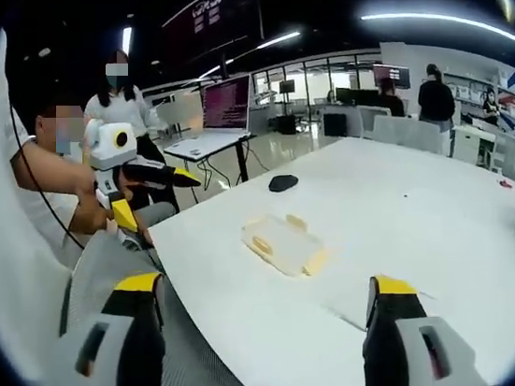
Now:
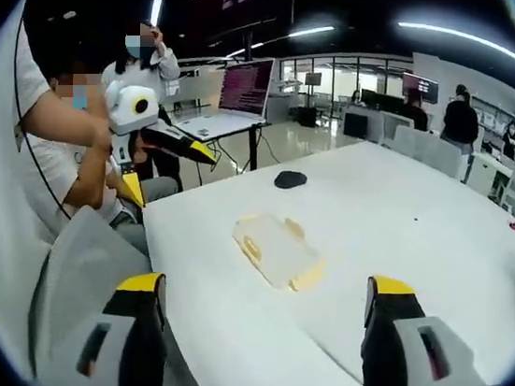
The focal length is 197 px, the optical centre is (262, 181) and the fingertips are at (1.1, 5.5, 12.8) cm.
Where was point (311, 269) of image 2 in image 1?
[319, 254]
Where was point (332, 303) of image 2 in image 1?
[344, 280]
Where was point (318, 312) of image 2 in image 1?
[333, 290]
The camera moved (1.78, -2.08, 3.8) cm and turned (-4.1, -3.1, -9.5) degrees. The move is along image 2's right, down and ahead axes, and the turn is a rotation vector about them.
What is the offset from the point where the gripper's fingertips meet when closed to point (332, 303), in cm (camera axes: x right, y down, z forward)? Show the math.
Same point in image 1: (344, 280)
Lens distortion: too large to triangulate
Depth ~ 25.0 cm
Right of the camera ~ 10.8 cm
Down from the camera ~ 19.0 cm
From the fingertips = (right, down, depth) - fingertips = (10.8, 19.0, 25.0) - (1.1, 5.5, 12.8) = (9.7, 13.5, 12.2) cm
Would the fingertips close on that exact spot? no
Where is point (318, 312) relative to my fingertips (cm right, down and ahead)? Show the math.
Same point in image 1: (333, 290)
Lens distortion: too large to triangulate
Depth ~ 23.8 cm
Right of the camera ~ 8.3 cm
Down from the camera ~ 19.6 cm
From the fingertips = (right, down, depth) - fingertips = (8.3, 19.6, 23.8) - (1.1, 5.5, 12.8) = (7.2, 14.1, 11.0) cm
Would the fingertips close on that exact spot? no
